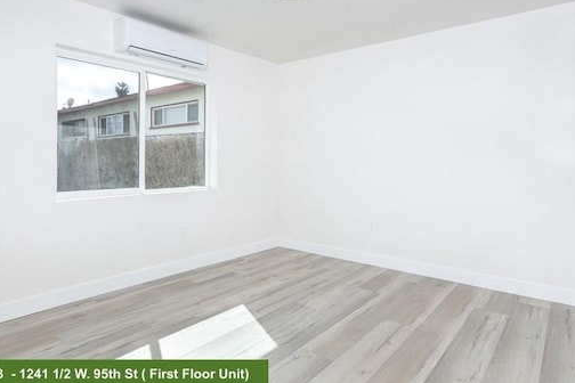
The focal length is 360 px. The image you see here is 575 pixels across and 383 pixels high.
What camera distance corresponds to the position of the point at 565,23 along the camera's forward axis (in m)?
2.76

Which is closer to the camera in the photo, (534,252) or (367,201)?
(534,252)

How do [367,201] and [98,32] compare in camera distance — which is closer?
[98,32]

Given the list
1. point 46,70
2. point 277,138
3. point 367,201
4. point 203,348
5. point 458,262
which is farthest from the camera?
point 277,138

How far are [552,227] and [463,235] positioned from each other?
28.9 inches

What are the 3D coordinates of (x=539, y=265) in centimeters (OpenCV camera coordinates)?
(220, 64, 300)

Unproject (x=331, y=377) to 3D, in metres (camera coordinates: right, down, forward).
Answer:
(0.24, 1.01, 1.94)

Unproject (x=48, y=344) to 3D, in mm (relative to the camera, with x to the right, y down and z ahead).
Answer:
(-1505, 969, 2366)

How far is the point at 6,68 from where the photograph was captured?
2673 millimetres

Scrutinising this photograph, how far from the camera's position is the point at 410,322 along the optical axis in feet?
8.50

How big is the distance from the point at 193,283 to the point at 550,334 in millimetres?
2934

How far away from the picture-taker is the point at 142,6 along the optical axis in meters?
3.09

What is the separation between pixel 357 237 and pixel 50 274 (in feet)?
9.82

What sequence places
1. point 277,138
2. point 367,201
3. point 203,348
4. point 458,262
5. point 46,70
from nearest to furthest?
point 203,348
point 46,70
point 458,262
point 367,201
point 277,138

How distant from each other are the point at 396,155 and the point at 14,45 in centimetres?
346

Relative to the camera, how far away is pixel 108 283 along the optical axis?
3.30m

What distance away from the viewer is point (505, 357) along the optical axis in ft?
6.91

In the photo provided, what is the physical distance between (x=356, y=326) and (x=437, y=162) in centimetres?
191

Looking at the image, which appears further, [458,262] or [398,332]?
[458,262]

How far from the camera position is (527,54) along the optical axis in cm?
295

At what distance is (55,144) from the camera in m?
2.94

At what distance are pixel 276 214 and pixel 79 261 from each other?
2.45 metres

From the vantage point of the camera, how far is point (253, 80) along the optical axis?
14.8 feet
